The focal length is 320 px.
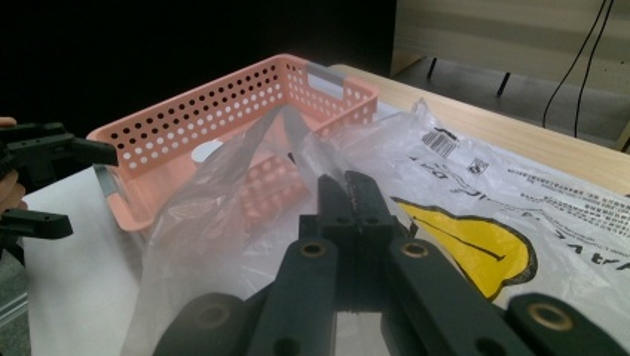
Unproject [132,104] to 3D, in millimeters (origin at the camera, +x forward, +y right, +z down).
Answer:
(796, -449, -185)

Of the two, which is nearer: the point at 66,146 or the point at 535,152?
the point at 66,146

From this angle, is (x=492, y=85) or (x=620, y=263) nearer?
(x=620, y=263)

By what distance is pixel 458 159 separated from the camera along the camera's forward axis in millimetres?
355

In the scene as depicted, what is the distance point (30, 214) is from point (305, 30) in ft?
3.196

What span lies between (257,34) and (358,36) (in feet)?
1.522

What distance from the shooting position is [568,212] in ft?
0.904

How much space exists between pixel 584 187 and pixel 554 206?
0.031m

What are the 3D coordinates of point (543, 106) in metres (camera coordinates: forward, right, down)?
(1.555, 1.116, -0.354)

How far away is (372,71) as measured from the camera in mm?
1399

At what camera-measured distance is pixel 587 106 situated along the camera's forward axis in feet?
4.847

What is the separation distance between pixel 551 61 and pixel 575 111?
39.3 cm

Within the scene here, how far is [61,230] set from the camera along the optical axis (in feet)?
0.782

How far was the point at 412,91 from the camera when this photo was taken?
55.0 centimetres

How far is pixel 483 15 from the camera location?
131.7 centimetres

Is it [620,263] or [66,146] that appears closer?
[620,263]

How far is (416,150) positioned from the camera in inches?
14.72
